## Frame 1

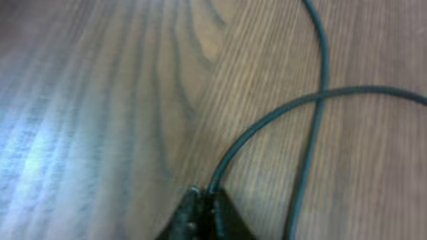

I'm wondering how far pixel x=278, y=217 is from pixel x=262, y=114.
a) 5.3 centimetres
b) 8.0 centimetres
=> a) 5.3 centimetres
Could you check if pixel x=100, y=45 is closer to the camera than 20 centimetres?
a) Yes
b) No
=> a) Yes
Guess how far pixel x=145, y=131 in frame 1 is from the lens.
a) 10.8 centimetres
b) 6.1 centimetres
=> a) 10.8 centimetres
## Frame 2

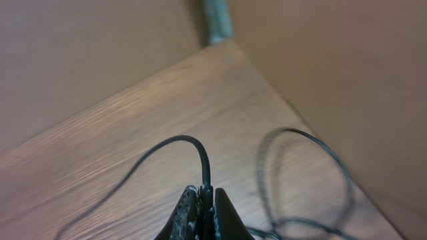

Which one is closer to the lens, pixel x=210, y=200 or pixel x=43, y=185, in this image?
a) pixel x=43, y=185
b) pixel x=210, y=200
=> b) pixel x=210, y=200
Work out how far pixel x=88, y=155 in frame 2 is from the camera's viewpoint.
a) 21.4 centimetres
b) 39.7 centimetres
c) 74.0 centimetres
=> b) 39.7 centimetres
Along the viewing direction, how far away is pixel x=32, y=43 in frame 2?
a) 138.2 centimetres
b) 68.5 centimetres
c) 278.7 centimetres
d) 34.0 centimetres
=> d) 34.0 centimetres
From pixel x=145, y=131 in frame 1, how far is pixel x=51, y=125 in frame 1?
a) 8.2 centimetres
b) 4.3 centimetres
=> b) 4.3 centimetres
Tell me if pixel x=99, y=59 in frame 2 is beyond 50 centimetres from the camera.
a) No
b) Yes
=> a) No
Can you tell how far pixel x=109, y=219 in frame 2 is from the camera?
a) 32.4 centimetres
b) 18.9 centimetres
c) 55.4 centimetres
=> a) 32.4 centimetres
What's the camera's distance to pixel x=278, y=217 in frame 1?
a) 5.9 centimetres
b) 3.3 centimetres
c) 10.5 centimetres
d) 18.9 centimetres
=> c) 10.5 centimetres
